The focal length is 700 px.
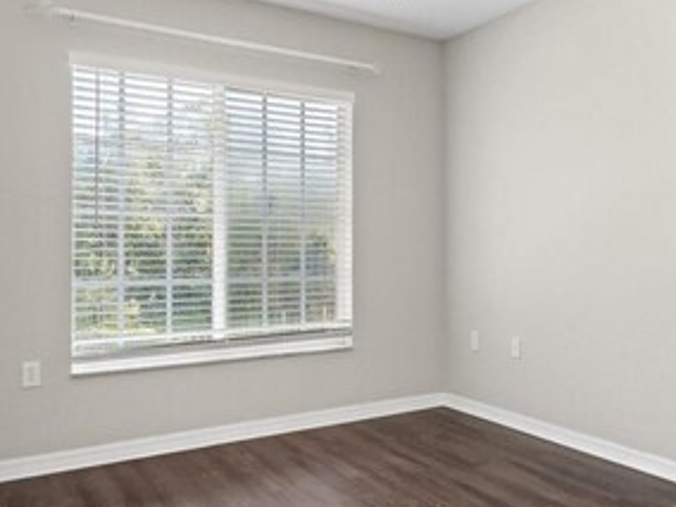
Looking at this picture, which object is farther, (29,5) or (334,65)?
(334,65)

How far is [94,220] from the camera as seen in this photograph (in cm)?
393

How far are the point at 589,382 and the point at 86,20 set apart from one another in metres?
3.18

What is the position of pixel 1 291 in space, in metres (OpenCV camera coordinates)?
(-1.53, 0.18, 3.75)

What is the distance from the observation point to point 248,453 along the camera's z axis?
3927 mm

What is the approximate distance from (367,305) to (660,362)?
2.01m

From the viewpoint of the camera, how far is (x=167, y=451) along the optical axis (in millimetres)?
4032

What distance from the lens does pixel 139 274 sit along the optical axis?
13.3 feet

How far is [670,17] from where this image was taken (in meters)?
3.06

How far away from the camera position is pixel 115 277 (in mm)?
3990

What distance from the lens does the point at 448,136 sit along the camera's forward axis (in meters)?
4.82

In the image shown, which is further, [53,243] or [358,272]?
[358,272]

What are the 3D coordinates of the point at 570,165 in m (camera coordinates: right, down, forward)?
(1.29, -0.49, 3.73)

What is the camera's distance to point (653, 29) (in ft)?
10.4

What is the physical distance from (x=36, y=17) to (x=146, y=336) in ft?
5.49

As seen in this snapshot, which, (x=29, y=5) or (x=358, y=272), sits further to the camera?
(x=358, y=272)

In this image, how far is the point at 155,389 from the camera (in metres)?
4.05

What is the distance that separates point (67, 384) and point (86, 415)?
185mm

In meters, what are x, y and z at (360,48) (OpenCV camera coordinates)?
(0.17, -1.33, 4.61)

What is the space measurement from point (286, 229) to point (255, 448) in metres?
1.28

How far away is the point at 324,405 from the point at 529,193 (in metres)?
1.82
